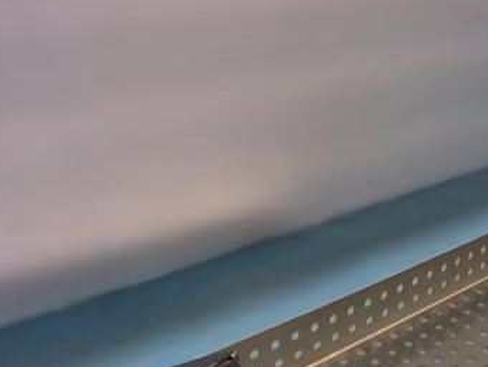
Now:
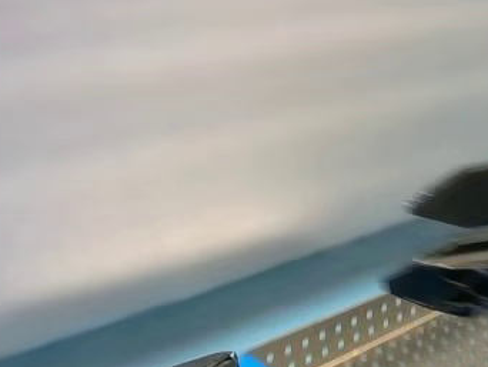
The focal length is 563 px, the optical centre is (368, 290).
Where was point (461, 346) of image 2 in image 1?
[457, 348]
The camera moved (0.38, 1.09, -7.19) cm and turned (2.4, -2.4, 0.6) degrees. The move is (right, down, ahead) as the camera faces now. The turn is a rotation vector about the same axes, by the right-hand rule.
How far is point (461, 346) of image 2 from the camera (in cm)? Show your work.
Match in image 1: (457, 348)
Lens distortion: small
With the camera's turn undone = (457, 348) rotated by (-2.4, 2.4, -0.6) degrees = (483, 371)
Parallax in y = 371 - 346 = 25 px
Pixels from centre = 371 - 290 = 81 px
Depth = (focal length * move down - pixels from centre * move ahead) / parallax = (563 * 1.09 - 81 * (-7.19)) / 25 = (613.67 - (-582.39)) / 25 = 1196.06 / 25 = 47.8 cm
